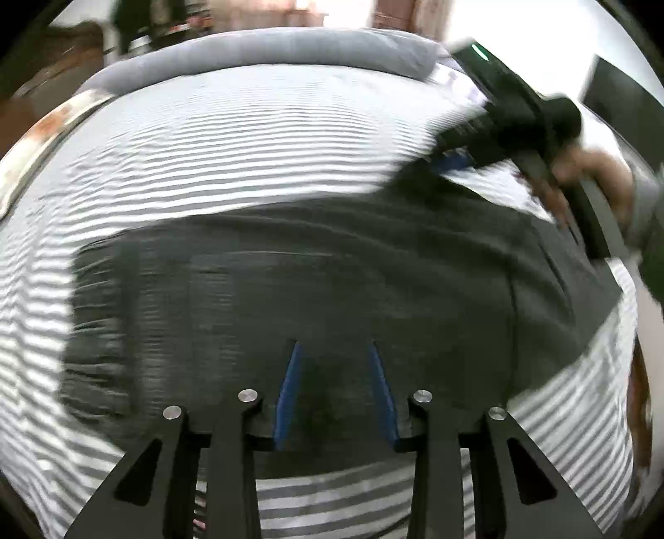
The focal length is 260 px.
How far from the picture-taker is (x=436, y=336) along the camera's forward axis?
143mm

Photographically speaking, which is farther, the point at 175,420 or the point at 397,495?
the point at 397,495

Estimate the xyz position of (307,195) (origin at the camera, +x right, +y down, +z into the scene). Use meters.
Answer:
(-0.021, -0.073, 0.211)

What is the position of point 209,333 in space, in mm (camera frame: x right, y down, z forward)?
(-66, 28, 123)

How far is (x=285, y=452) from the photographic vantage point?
9.9cm

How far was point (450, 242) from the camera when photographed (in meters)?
0.19

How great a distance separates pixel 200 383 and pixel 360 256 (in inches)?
4.77

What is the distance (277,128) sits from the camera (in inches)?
10.99

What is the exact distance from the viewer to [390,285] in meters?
0.16

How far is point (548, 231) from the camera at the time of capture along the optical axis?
0.796 ft

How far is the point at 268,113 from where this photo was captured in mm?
307

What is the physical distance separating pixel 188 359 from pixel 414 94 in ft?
2.44

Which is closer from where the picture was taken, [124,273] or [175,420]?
[175,420]

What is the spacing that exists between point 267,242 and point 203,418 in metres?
0.11

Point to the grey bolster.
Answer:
(291, 49)

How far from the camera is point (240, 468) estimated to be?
1.87 inches

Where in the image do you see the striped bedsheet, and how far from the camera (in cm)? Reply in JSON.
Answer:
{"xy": [249, 137], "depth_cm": 26.0}

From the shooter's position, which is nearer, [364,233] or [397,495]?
[397,495]

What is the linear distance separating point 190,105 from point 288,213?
37.0cm
